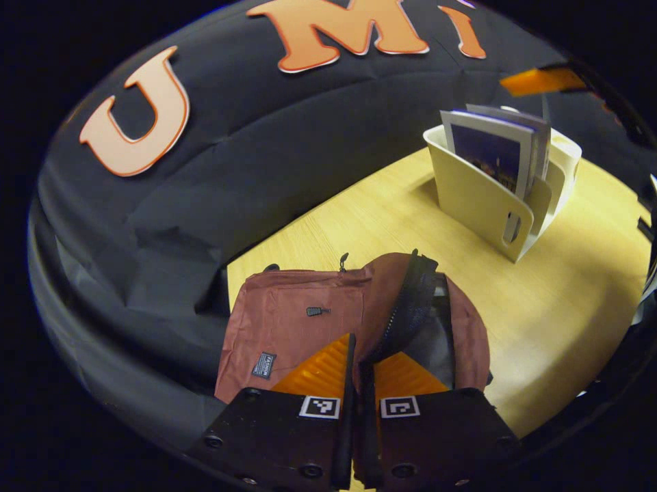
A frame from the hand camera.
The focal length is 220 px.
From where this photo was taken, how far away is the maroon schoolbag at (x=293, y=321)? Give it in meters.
0.326 meters.
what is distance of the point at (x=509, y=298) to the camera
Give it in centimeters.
27.4 centimeters.
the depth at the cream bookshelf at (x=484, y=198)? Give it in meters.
0.277 meters.
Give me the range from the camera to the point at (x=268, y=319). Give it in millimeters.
339 millimeters.
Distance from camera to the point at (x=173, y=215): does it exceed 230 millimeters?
Yes.
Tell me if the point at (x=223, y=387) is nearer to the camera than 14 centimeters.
No.
